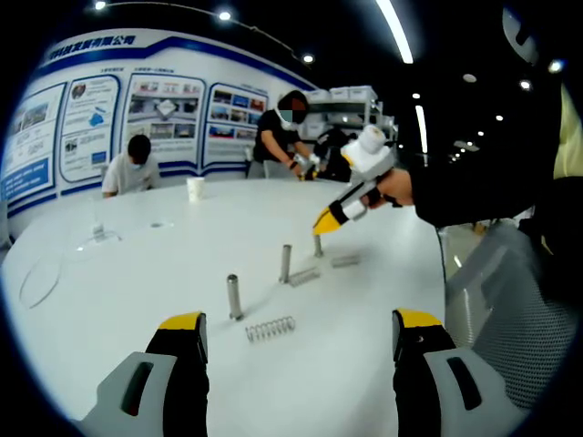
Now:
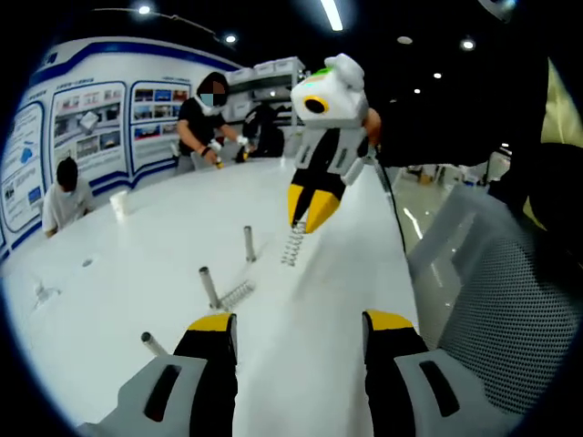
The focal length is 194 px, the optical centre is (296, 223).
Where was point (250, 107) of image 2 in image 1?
[323, 129]
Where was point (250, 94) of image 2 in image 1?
[324, 116]
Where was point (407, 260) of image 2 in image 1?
[445, 284]
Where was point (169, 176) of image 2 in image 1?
[239, 177]
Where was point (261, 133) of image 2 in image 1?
[330, 156]
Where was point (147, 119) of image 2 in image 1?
[223, 120]
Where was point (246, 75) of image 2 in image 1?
[322, 96]
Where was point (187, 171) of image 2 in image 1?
[258, 177]
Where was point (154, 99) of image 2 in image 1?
[232, 103]
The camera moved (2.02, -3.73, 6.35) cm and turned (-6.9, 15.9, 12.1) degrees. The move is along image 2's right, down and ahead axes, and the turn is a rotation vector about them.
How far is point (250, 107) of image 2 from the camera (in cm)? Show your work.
Same point in image 1: (323, 129)
Lens distortion: too large to triangulate
Depth ≈ 227.6 cm
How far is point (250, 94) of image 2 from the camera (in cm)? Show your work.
Same point in image 1: (324, 116)
Lens distortion: too large to triangulate
Depth ≈ 289.6 cm
